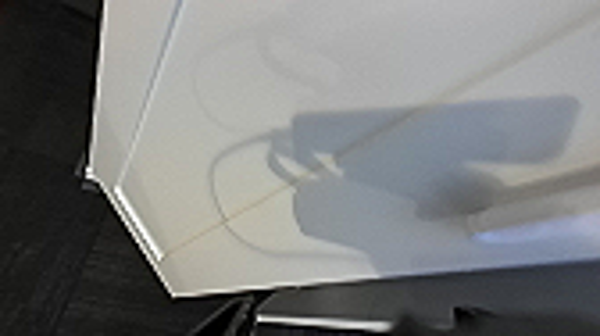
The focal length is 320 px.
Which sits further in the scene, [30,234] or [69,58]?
[69,58]

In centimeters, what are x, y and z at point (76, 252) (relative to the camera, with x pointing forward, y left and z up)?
(79.6, 54.8, -18.8)

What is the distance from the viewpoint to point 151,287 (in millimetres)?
862

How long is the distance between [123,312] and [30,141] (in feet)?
1.648

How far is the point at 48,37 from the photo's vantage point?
0.929 m

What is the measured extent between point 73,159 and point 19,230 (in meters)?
0.213

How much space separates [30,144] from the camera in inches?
32.17

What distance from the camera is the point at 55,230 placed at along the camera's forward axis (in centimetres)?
78.6

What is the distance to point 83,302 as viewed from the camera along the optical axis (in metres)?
0.772

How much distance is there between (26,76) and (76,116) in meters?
0.155

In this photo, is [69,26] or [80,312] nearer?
[80,312]

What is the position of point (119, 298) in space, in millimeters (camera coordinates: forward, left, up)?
(814, 450, -311)

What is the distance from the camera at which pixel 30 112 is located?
0.841 m

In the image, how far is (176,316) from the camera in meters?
0.873

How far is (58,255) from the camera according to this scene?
0.774m

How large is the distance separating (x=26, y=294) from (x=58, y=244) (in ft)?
0.397

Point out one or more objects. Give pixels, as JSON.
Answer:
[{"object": "white panel", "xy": [358, 134]}]
